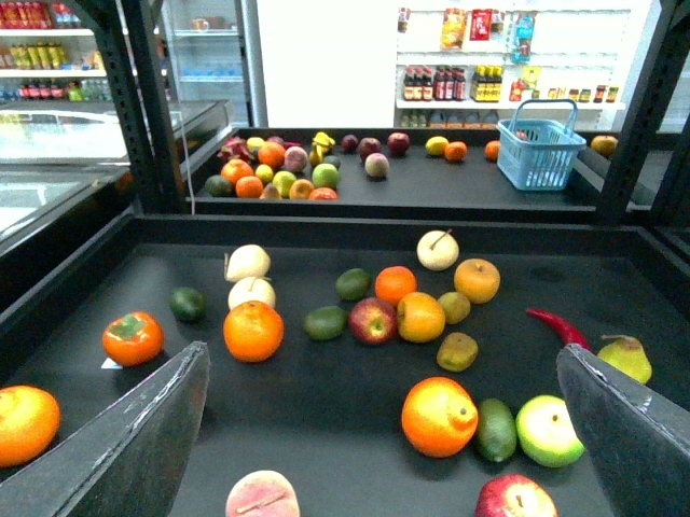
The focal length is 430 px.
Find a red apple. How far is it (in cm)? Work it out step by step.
Location: (372, 318)
Opposite edges: (348, 321), (396, 321)
Apparent span = 396 - 348 = 48 px
True span ≈ 8.0 cm
Depth = focal length · true span / apparent span = 430 · 8.0 / 48 = 71.7 cm
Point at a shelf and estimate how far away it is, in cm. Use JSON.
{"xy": [325, 404], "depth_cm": 63.3}
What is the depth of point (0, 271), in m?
0.754
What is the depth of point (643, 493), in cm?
7.7
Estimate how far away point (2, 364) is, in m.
0.673
